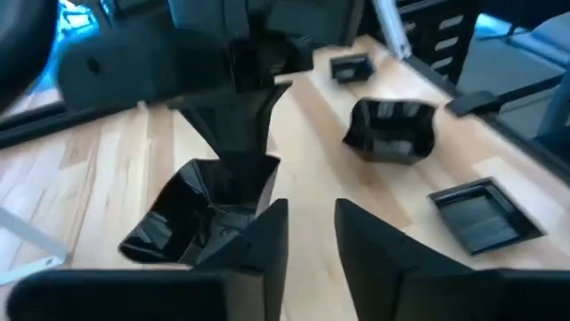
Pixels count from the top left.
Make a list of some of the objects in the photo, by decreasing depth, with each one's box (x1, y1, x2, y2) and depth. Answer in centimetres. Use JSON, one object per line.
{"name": "small black box", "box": [330, 54, 375, 84], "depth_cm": 43.0}
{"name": "black square tray", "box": [428, 178, 543, 255], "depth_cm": 25.0}

